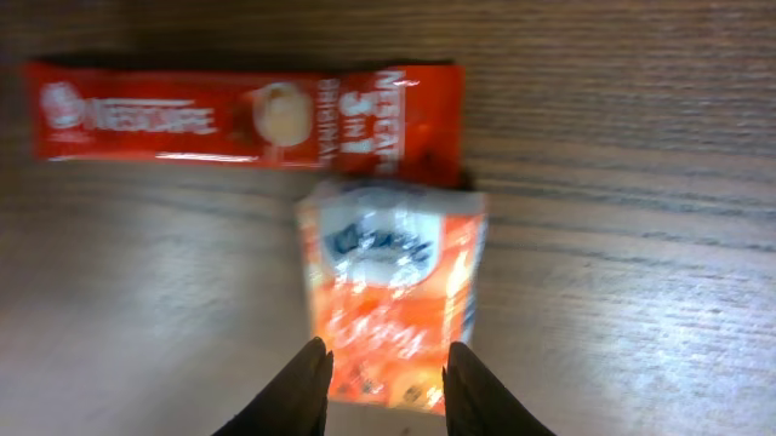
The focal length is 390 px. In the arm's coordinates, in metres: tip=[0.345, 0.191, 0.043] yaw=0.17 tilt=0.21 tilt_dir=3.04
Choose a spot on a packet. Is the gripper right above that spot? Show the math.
Packet: pixel (392, 231)
Spot straight below the gripper: (400, 305)
Gap right in the picture ~ -0.003 m
Gap up in the picture ~ 0.024 m
Picture right, in the arm's axes = (cos(yaw), sin(yaw)) = (cos(0.17), sin(0.17)) = (0.986, 0.169)
Picture up, in the arm's axes = (-sin(yaw), cos(yaw)) = (-0.169, 0.986)
Move = gap right * picture right + gap up * picture up = -0.003 * (0.986, 0.169) + 0.024 * (-0.169, 0.986) = (-0.007, 0.023) m
Goal = tip + move = (0.345, 0.191) + (-0.007, 0.023) = (0.338, 0.214) m
Distance to move = sqrt((-0.007)**2 + 0.023**2) = 0.024 m
Lined up (within 0.02 m)? 0.024 >= 0.02, so no
